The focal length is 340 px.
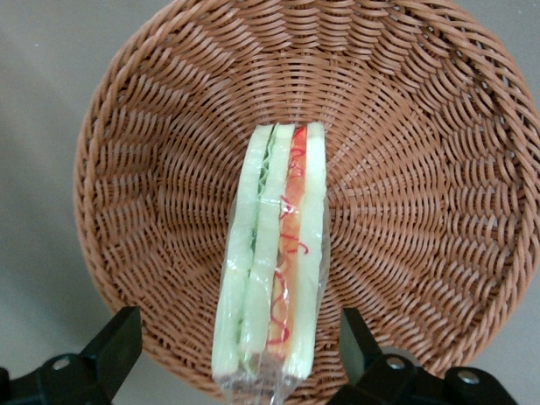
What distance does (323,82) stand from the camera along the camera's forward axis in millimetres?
230

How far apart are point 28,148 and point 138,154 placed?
10.8 centimetres

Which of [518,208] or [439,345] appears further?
[439,345]

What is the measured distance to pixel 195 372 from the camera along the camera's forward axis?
0.811ft

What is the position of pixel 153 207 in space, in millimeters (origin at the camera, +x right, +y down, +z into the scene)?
(-91, 4, 265)

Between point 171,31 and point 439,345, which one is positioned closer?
point 171,31

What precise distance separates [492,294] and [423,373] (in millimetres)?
144

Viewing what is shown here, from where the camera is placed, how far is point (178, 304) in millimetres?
266

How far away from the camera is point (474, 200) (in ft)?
0.737

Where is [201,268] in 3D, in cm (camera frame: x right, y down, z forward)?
(-5.4, 5.3, 27.0)

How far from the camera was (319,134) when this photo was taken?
8.38 inches

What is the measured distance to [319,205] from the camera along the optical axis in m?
0.190

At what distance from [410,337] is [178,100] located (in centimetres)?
23.8

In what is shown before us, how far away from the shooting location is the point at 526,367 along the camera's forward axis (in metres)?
0.277

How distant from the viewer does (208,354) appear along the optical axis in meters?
0.259

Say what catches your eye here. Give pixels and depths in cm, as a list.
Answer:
- basket (162, 164): 25.8 cm
- sandwich (275, 253): 17.6 cm

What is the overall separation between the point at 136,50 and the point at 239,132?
3.23 inches

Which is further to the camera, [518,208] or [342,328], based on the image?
[518,208]
